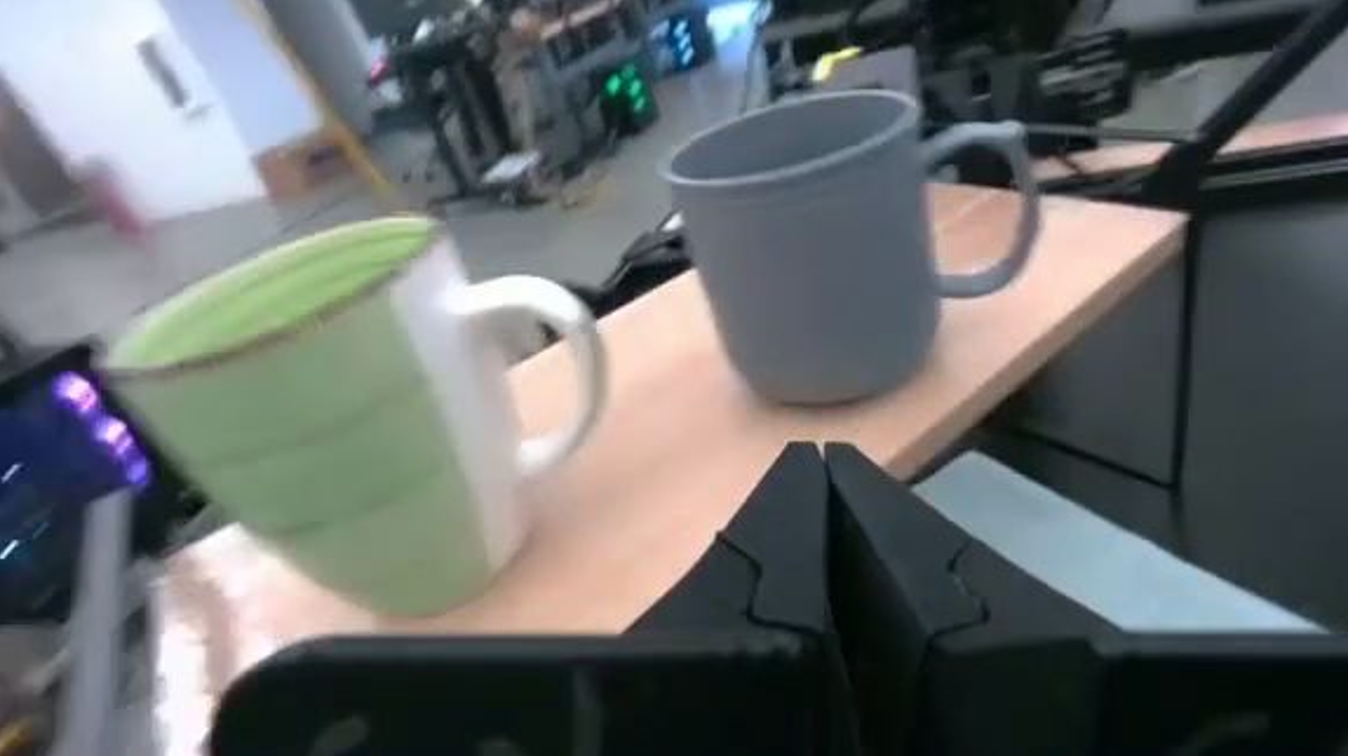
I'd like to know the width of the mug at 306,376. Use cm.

11.0

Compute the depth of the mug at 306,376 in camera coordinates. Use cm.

17.3

